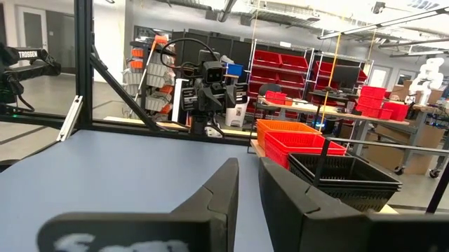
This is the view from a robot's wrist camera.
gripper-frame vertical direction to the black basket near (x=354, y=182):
down
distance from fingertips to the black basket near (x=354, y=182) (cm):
30.2
